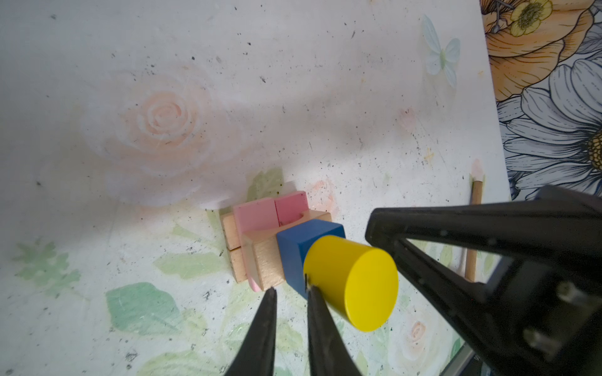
- Say how far the point at (534, 250) is from the point at (525, 323). Report lengths in cm. A rough figure will do.
- Around 3 centimetres
- Guess how far the point at (534, 250) is from the lens. Report lengths in cm. A rough figure will do.
- Around 7 centimetres
- Is it more than 30 centimetres from the camera to the point at (111, 104)? Return a boolean.
- False
